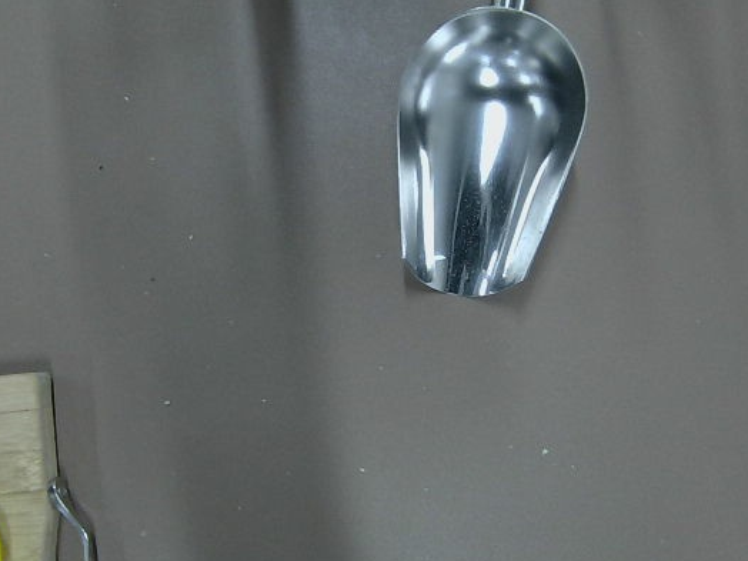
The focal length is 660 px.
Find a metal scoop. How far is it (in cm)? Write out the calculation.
Position in the image: (490, 153)
Edge pixels: (397, 136), (581, 136)
Apparent size = 581 − 397 = 184 px
Real size ≈ 9.6 cm
Depth = focal length × real size ÷ apparent size = 660 × 9.6 ÷ 184 = 34.4 cm
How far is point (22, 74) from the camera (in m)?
0.39
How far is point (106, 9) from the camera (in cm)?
39.4
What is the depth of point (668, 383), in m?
0.37
